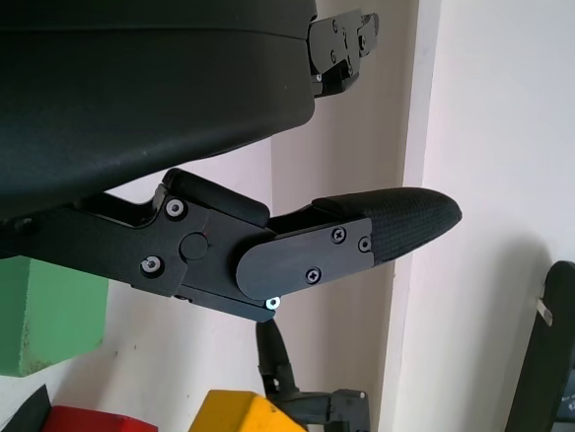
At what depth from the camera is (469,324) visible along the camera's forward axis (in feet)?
1.493

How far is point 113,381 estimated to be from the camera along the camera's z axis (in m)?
0.183

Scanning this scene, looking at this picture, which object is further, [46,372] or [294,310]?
[294,310]

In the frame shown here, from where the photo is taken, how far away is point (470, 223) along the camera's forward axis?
1.374 ft

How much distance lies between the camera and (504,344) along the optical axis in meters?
0.458

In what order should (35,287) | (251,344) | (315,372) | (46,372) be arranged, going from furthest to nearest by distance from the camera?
(315,372)
(251,344)
(46,372)
(35,287)

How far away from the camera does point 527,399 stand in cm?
44.6

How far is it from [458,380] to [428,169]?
10.53 inches

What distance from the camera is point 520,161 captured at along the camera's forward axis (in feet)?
1.298

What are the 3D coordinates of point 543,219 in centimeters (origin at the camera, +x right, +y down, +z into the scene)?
(27.1, 0.4, 41.0)

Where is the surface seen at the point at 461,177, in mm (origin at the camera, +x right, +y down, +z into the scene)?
(182, -41, 406)

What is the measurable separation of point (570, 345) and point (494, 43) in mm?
306

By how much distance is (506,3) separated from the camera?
35.7 centimetres

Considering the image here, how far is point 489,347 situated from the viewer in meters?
0.461

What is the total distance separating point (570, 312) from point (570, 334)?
0.074 feet

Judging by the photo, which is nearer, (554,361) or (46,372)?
(46,372)

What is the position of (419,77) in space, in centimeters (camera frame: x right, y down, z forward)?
(12.6, -13.2, 36.6)

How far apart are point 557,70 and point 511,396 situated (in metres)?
0.377

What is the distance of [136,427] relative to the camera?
0.148 meters

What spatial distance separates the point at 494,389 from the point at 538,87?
0.352 meters

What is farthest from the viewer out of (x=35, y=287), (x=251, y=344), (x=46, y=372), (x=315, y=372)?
(x=315, y=372)

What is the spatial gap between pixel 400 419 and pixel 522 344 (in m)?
0.177

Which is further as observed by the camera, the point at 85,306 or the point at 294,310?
the point at 294,310
